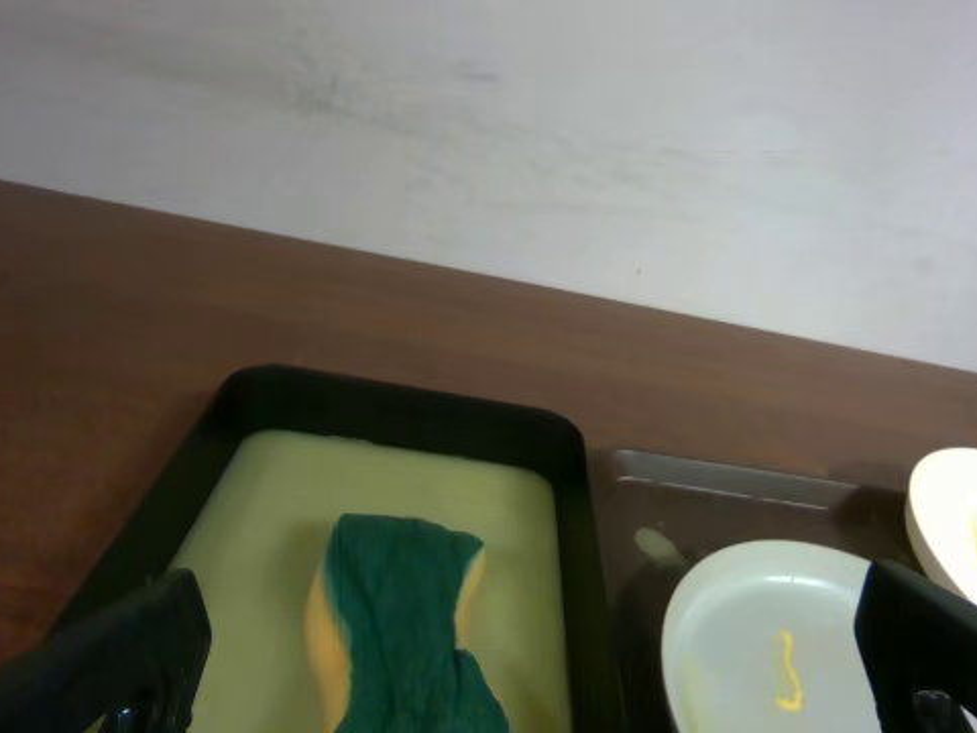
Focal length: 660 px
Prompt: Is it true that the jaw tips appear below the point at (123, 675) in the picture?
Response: No.

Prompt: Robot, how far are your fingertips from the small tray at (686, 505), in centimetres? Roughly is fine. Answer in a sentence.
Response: From the end effector fingertips to the small tray at (686, 505) it is 32 centimetres.

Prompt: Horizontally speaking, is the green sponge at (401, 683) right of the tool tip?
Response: No

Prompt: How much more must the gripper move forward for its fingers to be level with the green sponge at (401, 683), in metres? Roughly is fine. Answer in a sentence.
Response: Projected onto the approach axis, the distance from the fingertips to the green sponge at (401, 683) comes to 0.09 metres.

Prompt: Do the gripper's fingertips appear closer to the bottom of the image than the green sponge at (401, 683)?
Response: No.

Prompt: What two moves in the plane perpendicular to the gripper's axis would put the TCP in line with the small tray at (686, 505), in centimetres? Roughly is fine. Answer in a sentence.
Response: The sideways and vertical offset from the gripper's axis to the small tray at (686, 505) is 9 centimetres right and 18 centimetres down.

